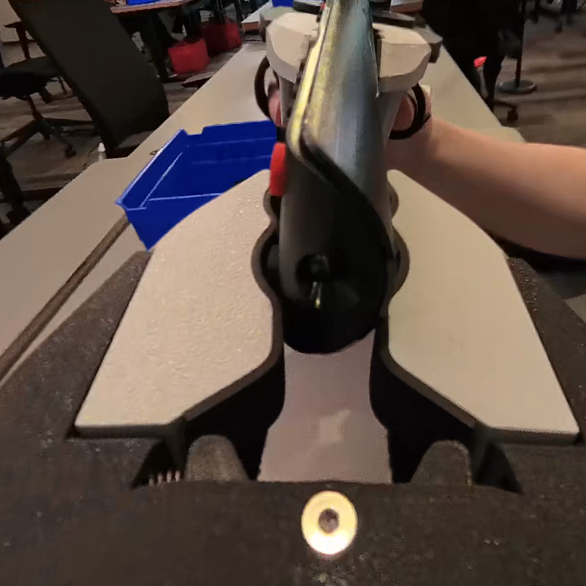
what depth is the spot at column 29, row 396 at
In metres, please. I'd say 0.073 metres.
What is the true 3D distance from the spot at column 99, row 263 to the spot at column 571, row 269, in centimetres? ~52.9 centimetres
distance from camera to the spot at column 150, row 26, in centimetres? It's roughly 388.0 centimetres from the lens.
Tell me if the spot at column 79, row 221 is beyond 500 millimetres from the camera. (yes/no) Yes.
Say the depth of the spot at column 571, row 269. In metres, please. Looks like 0.430 metres.
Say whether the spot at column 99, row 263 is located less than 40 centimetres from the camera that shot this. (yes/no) No.
